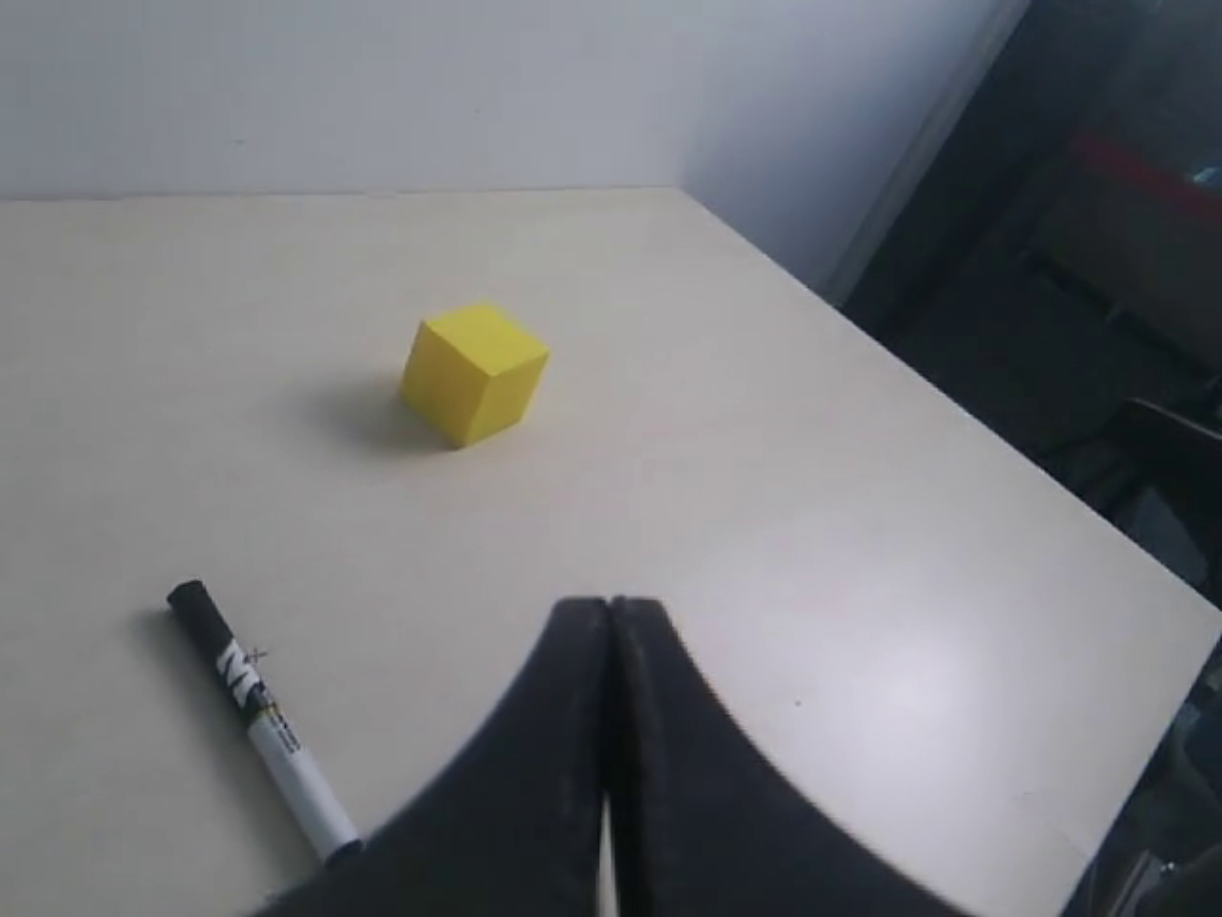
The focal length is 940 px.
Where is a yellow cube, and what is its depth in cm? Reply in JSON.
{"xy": [474, 373], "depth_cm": 54.2}
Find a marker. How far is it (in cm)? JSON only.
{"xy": [260, 717], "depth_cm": 38.2}
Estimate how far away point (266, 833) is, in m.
0.356
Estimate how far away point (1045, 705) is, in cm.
58.4
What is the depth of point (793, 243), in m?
1.325
